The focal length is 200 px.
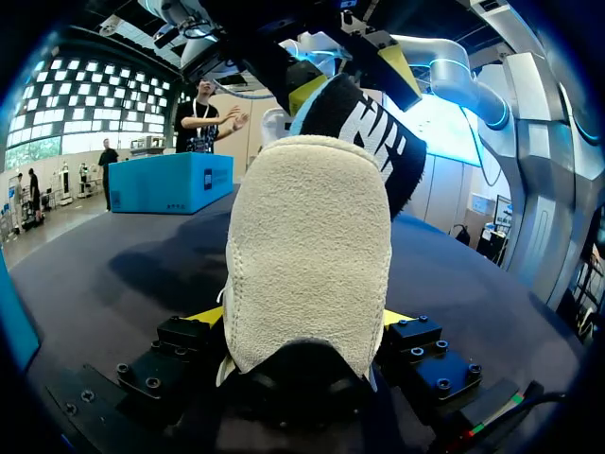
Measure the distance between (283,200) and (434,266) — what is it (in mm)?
288

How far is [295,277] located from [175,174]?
0.433 metres

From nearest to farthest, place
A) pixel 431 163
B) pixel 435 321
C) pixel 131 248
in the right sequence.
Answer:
1. pixel 435 321
2. pixel 131 248
3. pixel 431 163

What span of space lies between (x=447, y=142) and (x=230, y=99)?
8.618 ft

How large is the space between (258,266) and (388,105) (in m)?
2.297

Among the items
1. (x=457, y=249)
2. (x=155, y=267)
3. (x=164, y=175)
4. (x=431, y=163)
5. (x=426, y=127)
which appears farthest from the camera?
(x=431, y=163)

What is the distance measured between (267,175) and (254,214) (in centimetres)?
1.5

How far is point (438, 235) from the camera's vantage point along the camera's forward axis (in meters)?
0.415

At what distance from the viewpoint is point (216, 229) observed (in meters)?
0.335

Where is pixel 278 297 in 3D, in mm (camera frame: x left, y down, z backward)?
(8, 24, -70)

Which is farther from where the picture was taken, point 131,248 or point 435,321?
point 131,248

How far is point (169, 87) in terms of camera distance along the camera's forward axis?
12.493 feet

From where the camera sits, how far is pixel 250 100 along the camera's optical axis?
2118mm

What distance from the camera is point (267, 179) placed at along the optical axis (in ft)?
0.234

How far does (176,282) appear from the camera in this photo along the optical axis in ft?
0.572

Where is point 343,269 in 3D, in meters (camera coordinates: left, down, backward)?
(-0.016, 0.014, -0.071)

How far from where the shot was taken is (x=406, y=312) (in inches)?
6.29

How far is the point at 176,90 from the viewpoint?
4.040 metres

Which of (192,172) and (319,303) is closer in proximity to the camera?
(319,303)

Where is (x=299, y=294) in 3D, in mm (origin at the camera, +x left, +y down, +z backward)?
(1, 23, -70)

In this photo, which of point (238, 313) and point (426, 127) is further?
point (426, 127)

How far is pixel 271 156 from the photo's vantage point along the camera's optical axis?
0.072 metres

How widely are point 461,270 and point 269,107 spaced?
2557 mm
